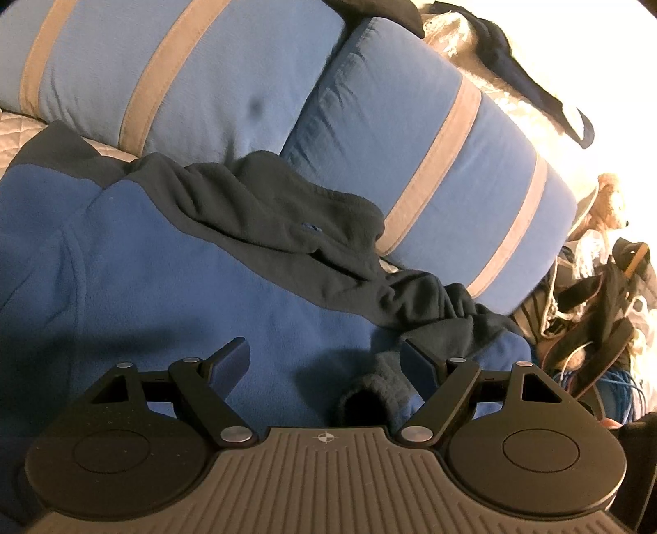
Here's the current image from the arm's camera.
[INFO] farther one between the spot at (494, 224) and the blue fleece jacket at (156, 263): spot at (494, 224)
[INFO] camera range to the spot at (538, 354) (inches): 20.6
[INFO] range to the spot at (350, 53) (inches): 12.6
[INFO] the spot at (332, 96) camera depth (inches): 13.3
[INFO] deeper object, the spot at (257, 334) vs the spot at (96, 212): spot at (257, 334)
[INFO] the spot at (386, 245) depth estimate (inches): 17.6
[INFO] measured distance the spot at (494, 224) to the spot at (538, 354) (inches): 12.5
